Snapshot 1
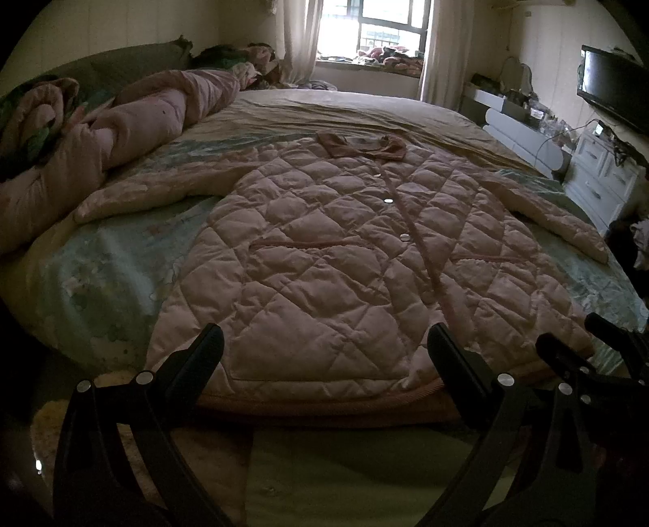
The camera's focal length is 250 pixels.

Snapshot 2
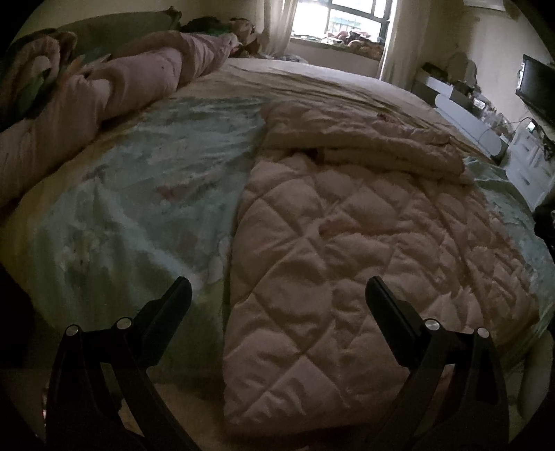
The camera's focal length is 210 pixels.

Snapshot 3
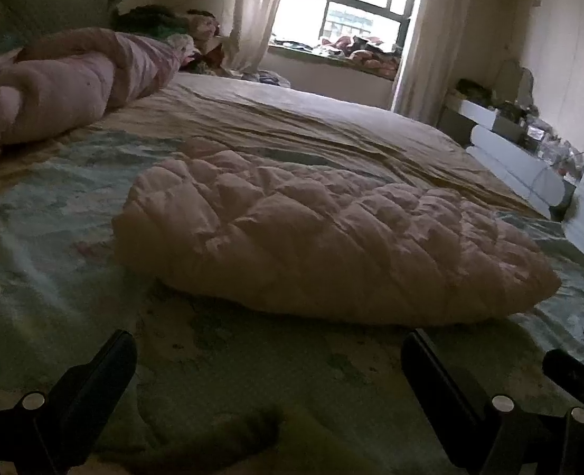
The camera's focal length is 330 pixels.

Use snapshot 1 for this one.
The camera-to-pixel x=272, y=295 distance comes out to 21.2 centimetres.
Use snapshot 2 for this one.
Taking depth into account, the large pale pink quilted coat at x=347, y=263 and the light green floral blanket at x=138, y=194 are 29.6 centimetres apart.
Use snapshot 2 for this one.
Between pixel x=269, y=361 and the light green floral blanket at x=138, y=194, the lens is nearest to pixel x=269, y=361.
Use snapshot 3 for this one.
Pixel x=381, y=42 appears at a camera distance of 267.1 centimetres.
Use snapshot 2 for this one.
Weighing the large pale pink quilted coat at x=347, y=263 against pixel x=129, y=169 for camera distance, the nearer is the large pale pink quilted coat at x=347, y=263.
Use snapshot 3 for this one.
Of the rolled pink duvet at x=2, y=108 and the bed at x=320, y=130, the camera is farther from the bed.
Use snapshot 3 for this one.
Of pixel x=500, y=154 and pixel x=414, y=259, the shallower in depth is pixel x=414, y=259.
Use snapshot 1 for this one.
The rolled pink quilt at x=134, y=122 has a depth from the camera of 52.7 centimetres.
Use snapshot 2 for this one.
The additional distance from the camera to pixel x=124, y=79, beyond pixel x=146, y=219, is 15.9 centimetres.
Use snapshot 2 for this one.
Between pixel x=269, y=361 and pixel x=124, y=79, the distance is 72.9 centimetres.
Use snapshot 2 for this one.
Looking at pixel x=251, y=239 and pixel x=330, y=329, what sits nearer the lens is pixel x=330, y=329.
